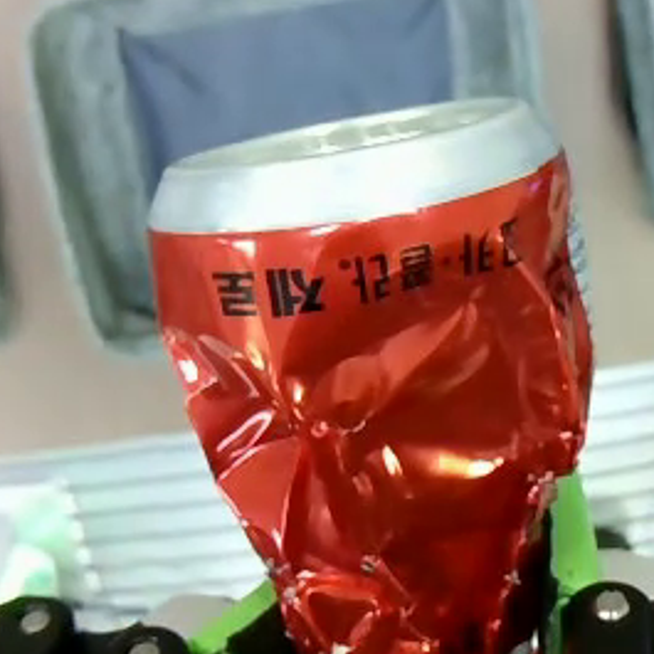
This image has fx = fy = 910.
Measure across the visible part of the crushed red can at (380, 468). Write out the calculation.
True span ≈ 4.3 cm
Edge pixels: (221, 489), (581, 442)
Span in pixels = √((581 - 221)² + (489 - 442)²) = 363 px
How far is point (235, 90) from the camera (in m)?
0.551
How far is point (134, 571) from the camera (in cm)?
81.2
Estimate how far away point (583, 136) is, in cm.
58.9
